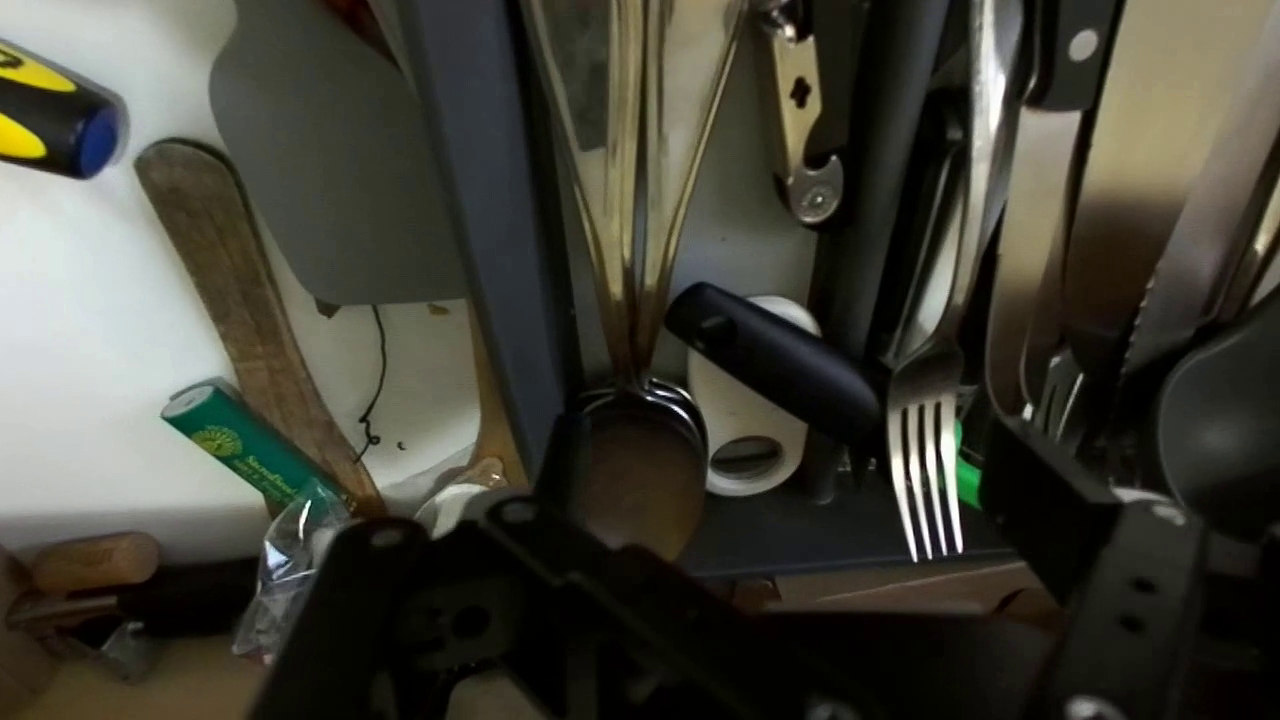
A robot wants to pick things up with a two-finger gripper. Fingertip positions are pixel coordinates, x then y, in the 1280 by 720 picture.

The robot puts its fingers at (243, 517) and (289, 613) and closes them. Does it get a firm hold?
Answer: Yes

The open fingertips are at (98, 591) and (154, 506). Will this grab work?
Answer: No

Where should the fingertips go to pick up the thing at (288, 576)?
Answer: [[211, 508], [341, 615]]

